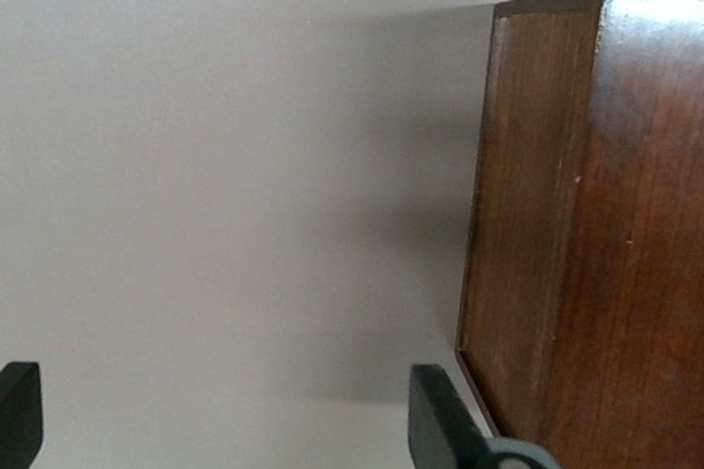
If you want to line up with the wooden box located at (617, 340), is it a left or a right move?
right
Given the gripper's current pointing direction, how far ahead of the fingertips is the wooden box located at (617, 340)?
22.9 cm
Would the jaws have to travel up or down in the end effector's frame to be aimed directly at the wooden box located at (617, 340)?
down
